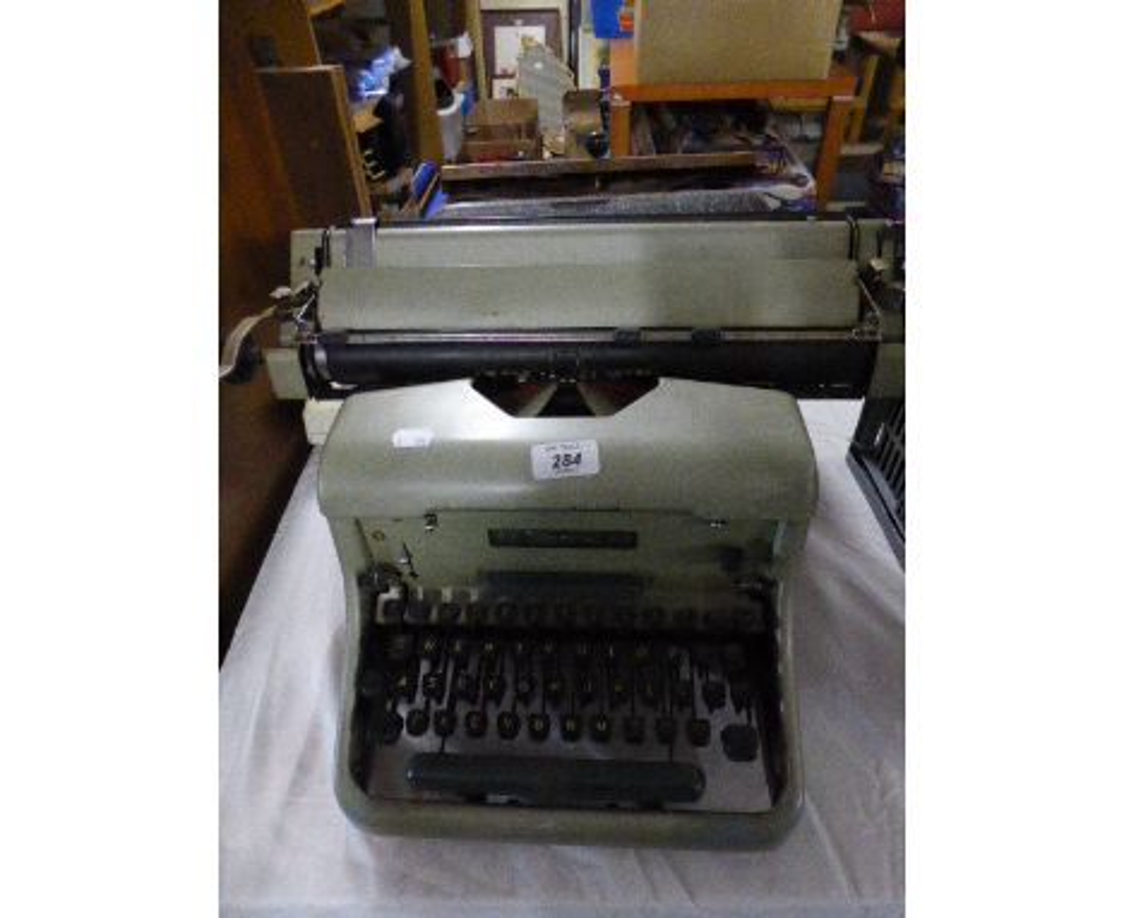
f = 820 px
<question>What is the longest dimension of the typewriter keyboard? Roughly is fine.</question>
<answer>29 cm</answer>
